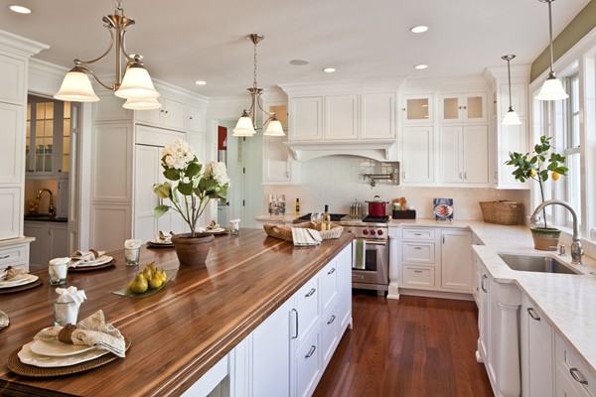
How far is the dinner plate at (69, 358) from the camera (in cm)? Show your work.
Endpoints: (22, 346), (106, 354)
Actual span ≈ 21.2 cm
Span in the image = √((106 − 22)² + (354 − 346)²) = 84 px
Focal length ≈ 380 px
Depth = focal length × actual span ÷ span in the image = 380 × 21.2 ÷ 84 = 95.9 cm
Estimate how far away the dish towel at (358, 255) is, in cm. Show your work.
Endpoints: (358, 238), (358, 269)
Actual span ≈ 36.5 cm
Span in the image = 269 − 238 = 31 px
Depth = focal length × actual span ÷ span in the image = 380 × 36.5 ÷ 31 = 447.4 cm
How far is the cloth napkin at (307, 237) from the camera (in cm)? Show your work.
Endpoints: (291, 236), (321, 236)
Actual span ≈ 21.8 cm
Span in the image = 321 − 291 = 30 px
Depth = focal length × actual span ÷ span in the image = 380 × 21.8 ÷ 30 = 276.1 cm
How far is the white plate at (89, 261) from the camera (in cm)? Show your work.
Endpoints: (69, 263), (114, 259)
Actual span ≈ 23.6 cm
Span in the image = √((114 − 69)² + (263 − 259)²) = 45 px
Depth = focal length × actual span ÷ span in the image = 380 × 23.6 ÷ 45 = 199.3 cm
